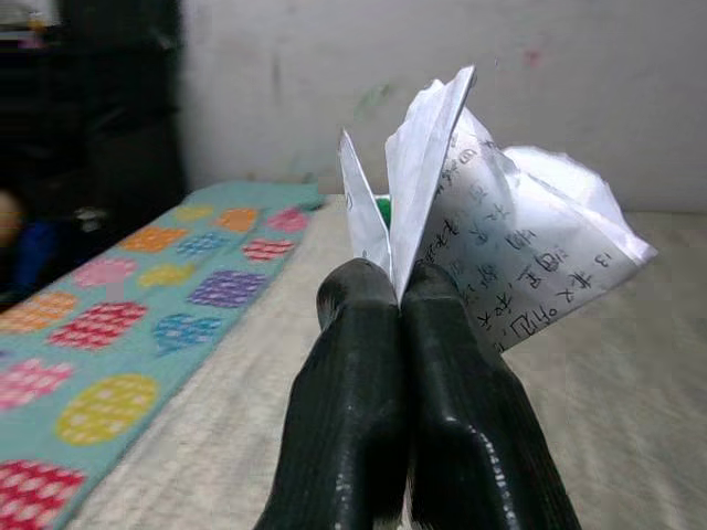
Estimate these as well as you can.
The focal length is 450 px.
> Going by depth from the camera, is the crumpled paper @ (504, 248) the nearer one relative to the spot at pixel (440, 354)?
no
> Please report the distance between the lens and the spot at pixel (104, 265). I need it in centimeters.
101.6 cm
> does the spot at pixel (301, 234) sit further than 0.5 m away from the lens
yes
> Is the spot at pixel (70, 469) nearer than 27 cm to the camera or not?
no
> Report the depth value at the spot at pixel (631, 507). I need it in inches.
19.1 in
